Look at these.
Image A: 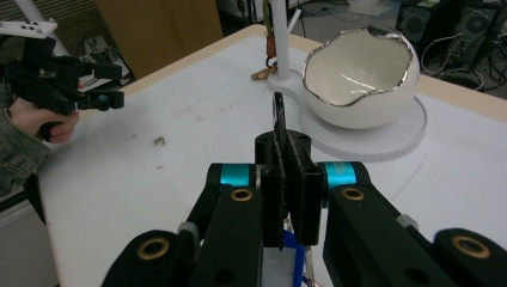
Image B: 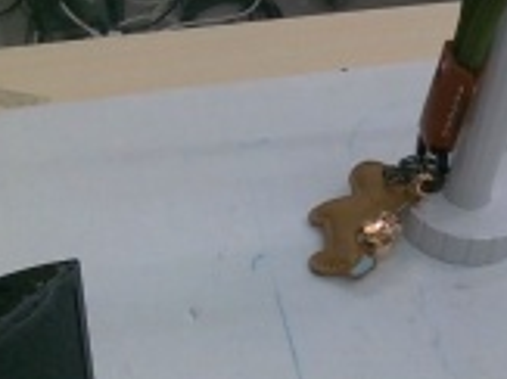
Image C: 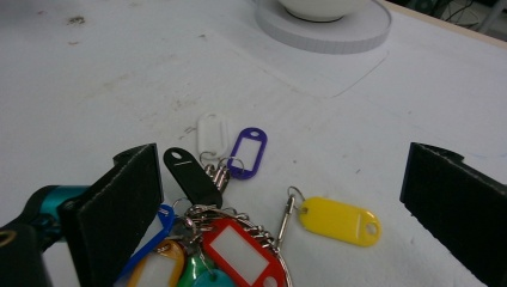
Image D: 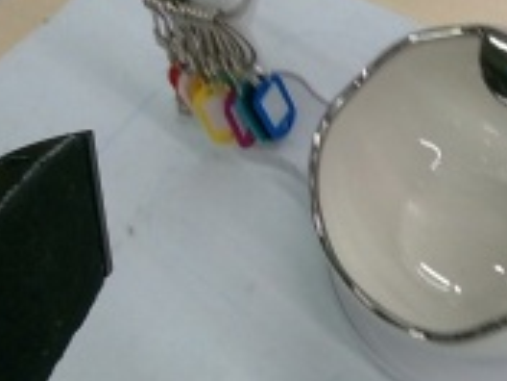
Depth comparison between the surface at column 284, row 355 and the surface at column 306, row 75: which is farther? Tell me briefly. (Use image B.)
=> The surface at column 306, row 75 is farther.
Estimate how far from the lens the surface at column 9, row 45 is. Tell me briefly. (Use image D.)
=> Depth: 51.7 centimetres.
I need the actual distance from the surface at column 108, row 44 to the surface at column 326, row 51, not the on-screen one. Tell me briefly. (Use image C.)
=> Estimated: 23.5 centimetres.
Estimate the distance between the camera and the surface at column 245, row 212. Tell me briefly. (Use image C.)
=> I'd say 15.9 centimetres.
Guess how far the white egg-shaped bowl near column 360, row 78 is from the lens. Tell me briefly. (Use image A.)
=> 36.1 centimetres from the camera.
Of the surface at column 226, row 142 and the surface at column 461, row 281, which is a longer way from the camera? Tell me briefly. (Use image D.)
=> It's the surface at column 226, row 142.
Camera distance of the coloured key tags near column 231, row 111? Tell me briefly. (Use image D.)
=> Roughly 32.8 centimetres.
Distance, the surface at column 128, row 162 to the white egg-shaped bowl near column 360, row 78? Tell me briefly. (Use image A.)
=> Looks like 35.3 centimetres.
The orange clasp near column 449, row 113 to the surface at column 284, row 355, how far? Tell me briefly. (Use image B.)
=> ~10.5 centimetres
